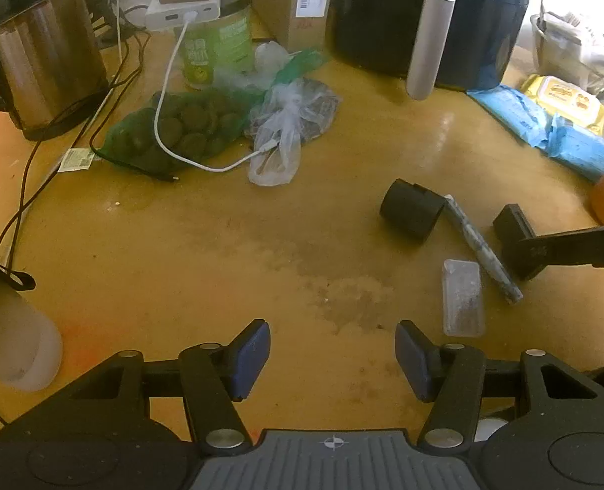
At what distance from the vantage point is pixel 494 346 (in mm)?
266

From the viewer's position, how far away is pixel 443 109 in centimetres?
42.4

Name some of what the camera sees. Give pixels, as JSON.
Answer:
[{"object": "clear little case", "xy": [461, 298]}]

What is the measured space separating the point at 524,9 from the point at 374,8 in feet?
0.66

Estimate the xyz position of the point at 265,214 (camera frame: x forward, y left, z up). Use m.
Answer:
(0.332, 0.033, 0.027)

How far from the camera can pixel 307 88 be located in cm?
41.4

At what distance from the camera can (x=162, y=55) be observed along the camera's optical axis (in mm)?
487

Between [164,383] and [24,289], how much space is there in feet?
0.75

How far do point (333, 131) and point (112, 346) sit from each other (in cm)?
30.5

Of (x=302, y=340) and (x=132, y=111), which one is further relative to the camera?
(x=132, y=111)

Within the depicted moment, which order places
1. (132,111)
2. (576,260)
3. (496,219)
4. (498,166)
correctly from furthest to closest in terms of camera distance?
(132,111) → (498,166) → (496,219) → (576,260)

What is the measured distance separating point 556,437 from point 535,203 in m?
0.37

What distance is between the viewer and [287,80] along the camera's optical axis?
15.18 inches

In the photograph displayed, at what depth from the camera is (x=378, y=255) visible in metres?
0.31

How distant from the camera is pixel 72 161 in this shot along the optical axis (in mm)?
335

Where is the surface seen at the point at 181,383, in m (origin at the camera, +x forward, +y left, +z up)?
(0.092, 0.033, -0.037)

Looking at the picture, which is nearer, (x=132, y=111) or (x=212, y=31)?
(x=212, y=31)

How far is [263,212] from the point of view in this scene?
0.33 meters
